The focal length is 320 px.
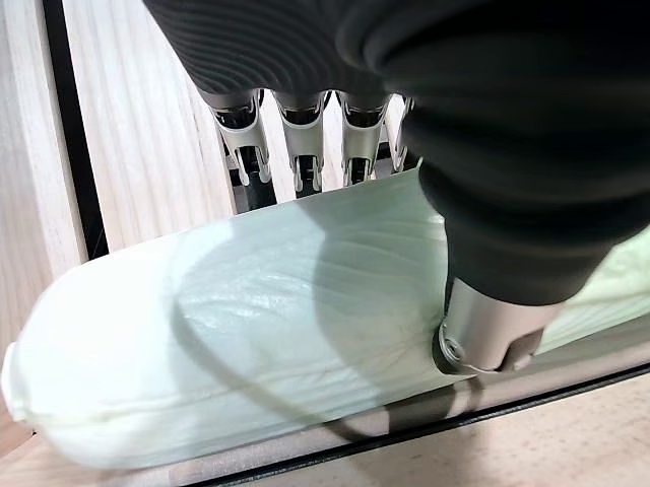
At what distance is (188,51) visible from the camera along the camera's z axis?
7.2 centimetres

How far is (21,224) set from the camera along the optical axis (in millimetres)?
146

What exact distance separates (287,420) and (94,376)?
0.062 m

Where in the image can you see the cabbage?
(255, 336)

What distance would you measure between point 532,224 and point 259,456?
3.96 inches

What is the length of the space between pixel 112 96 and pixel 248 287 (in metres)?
0.119

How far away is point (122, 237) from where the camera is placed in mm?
146

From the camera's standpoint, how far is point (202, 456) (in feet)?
0.338

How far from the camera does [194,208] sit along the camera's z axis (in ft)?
0.482

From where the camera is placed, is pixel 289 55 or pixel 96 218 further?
pixel 96 218

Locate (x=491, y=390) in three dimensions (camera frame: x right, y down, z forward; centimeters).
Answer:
(4.8, 3.8, 9.5)

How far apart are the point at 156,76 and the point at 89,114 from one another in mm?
35

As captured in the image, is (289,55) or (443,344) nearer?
(289,55)

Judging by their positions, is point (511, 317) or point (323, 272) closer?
point (511, 317)

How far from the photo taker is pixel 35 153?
0.146 m

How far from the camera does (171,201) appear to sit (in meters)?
0.147

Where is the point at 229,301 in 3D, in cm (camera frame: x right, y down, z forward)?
(-3.3, 1.3, 10.4)

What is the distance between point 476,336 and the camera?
79 millimetres
